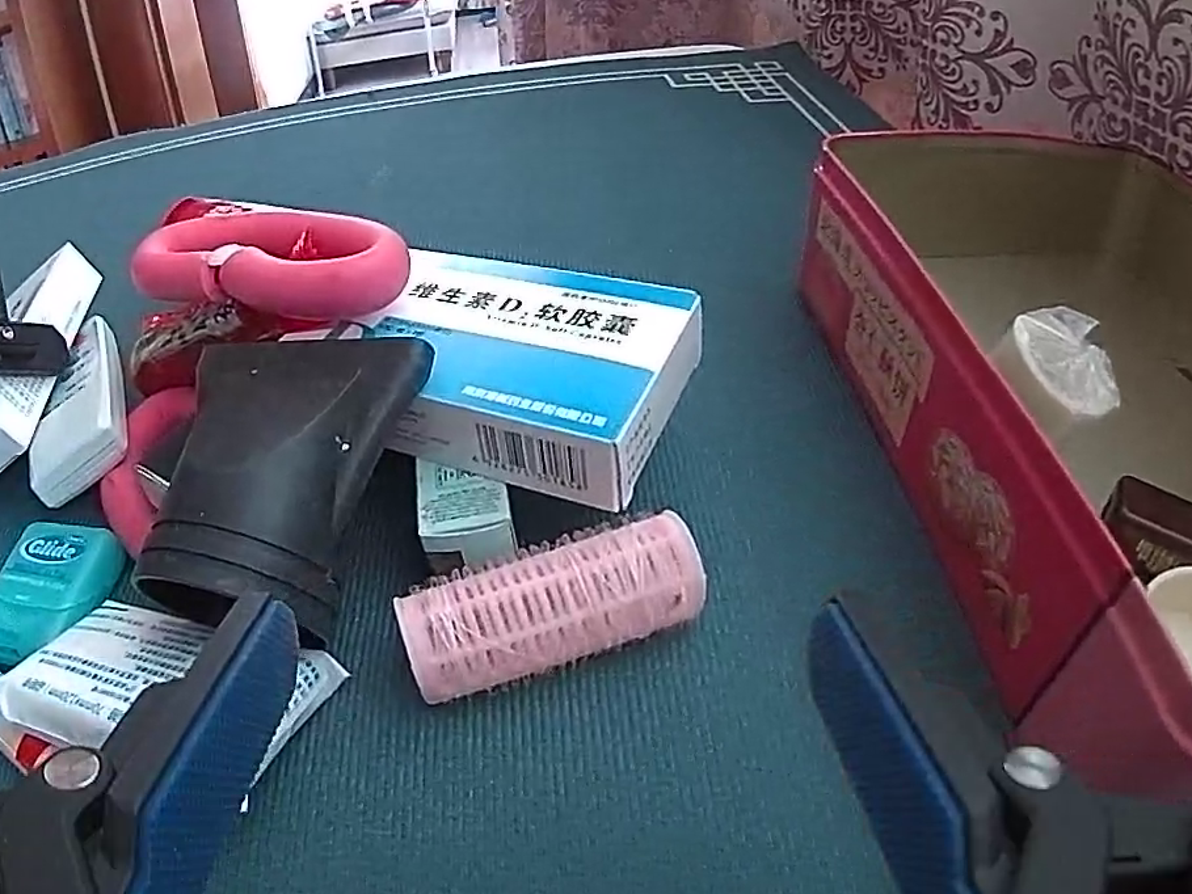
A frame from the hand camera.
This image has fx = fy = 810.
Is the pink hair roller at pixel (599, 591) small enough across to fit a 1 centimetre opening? No.
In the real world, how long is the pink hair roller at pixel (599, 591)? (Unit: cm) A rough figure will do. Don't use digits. Seven centimetres.
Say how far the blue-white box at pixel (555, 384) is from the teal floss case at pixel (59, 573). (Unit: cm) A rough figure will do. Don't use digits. Fifteen centimetres.
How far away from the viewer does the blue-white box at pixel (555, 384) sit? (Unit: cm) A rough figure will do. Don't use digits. Twenty centimetres.
